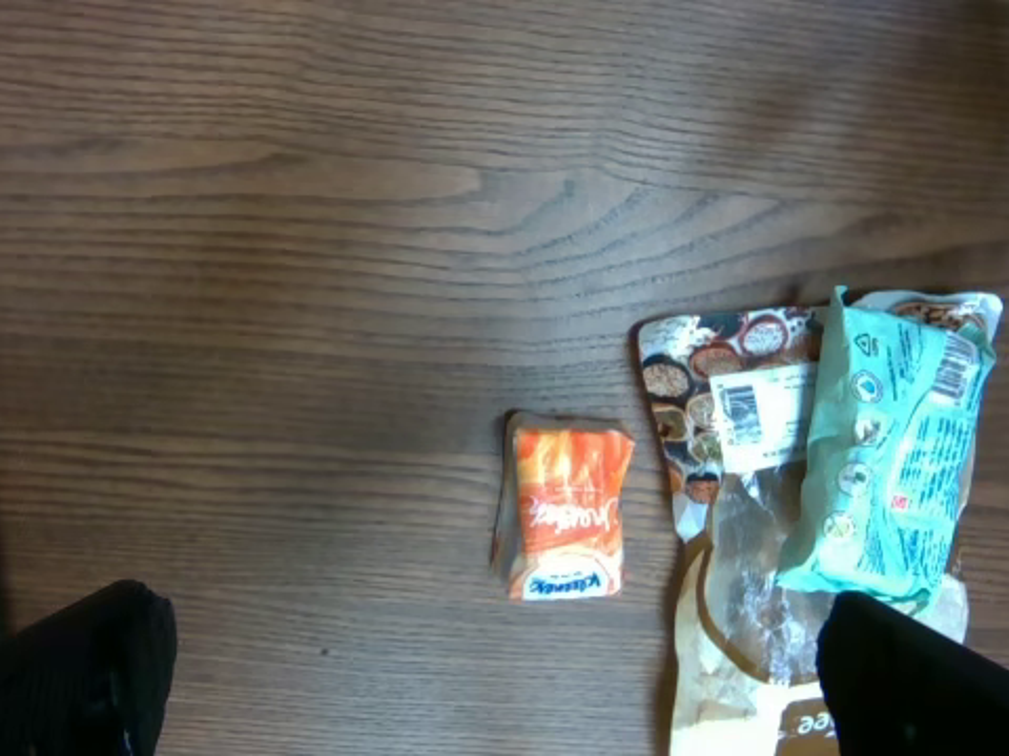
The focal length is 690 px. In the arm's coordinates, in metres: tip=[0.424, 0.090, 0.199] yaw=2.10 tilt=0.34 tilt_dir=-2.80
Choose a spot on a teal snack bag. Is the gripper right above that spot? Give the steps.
Teal snack bag: pixel (904, 364)
Spot straight below the gripper: (455, 400)
Offset right in the image ≈ 0.173 m
Offset up in the image ≈ 0.022 m
Image right, in the arm's axes = (cos(yaw), sin(yaw)) = (cos(2.10), sin(2.10)) = (-0.505, 0.863)
Image up, in the arm's axes = (-sin(yaw), cos(yaw)) = (-0.863, -0.505)
Move = offset right · image right + offset up · image up = 0.173 · (-0.505, 0.863) + 0.022 · (-0.863, -0.505) = (-0.106, 0.138) m
New position = tip + move = (0.424, 0.090) + (-0.106, 0.138) = (0.318, 0.228) m
Distance to move = √((-0.106)² + 0.138²) = 0.174 m
Lined up (within 0.02 m)? 0.174 ≥ 0.02, so no
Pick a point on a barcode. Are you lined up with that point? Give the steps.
Barcode: pixel (957, 370)
Spot straight below the gripper: (455, 400)
Offset right in the image ≈ 0.199 m
Offset up in the image ≈ 0.019 m
Image right, in the arm's axes = (cos(yaw), sin(yaw)) = (cos(2.10), sin(2.10)) = (-0.505, 0.863)
Image up, in the arm's axes = (-sin(yaw), cos(yaw)) = (-0.863, -0.505)
Move = offset right · image right + offset up · image up = 0.199 · (-0.505, 0.863) + 0.019 · (-0.863, -0.505) = (-0.117, 0.162) m
New position = tip + move = (0.424, 0.090) + (-0.117, 0.162) = (0.307, 0.252) m
Distance to move = √((-0.117)² + 0.162²) = 0.200 m
Lined up (within 0.02 m)? 0.200 ≥ 0.02, so no
